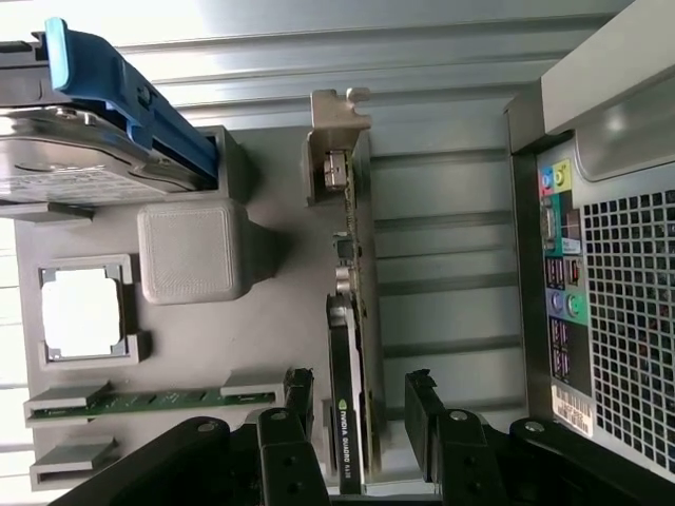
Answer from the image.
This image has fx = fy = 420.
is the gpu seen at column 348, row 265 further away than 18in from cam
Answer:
no
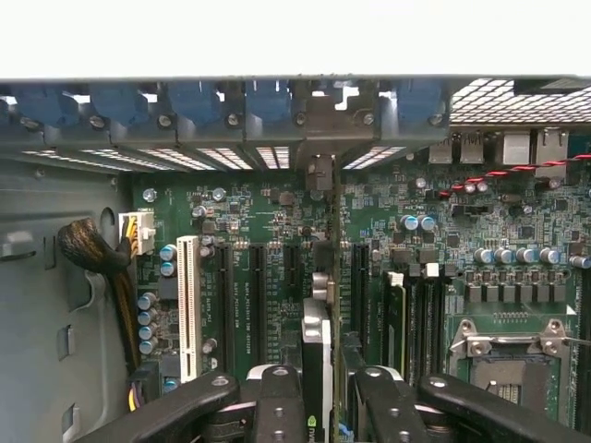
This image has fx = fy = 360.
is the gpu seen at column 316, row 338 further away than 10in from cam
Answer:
no
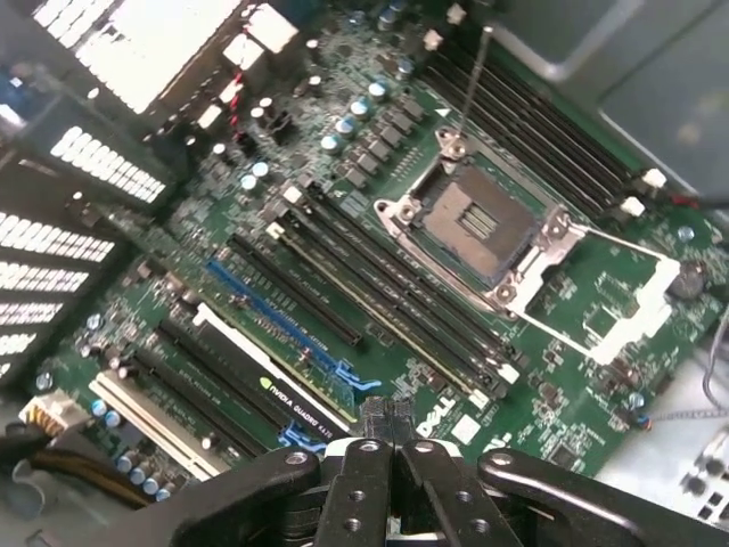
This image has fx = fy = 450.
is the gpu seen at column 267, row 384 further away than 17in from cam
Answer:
no
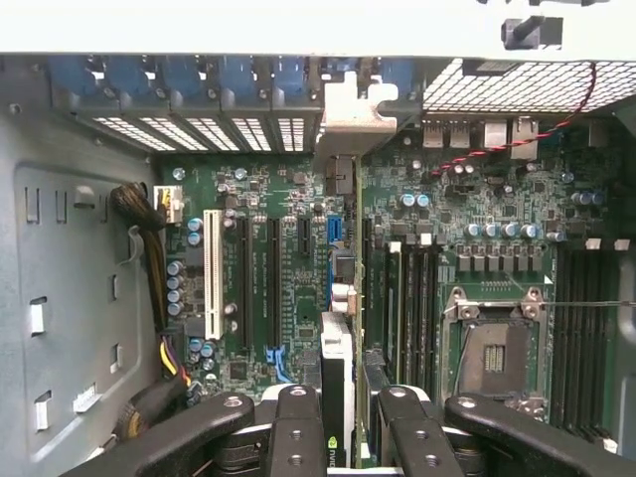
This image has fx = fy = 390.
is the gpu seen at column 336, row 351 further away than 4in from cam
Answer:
yes
